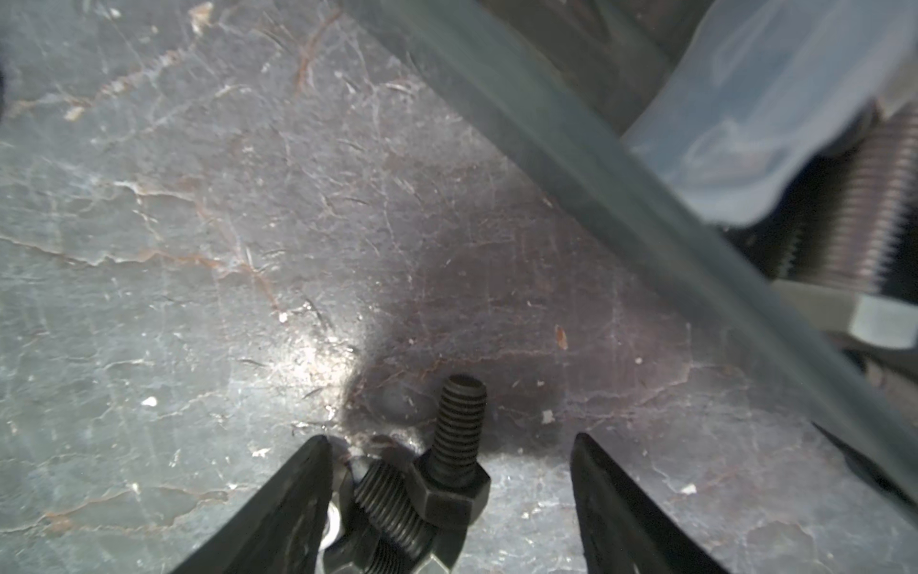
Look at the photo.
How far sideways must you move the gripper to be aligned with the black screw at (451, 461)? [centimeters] Right: 0.1 cm.
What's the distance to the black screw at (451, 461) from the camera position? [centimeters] 8.9 cm.
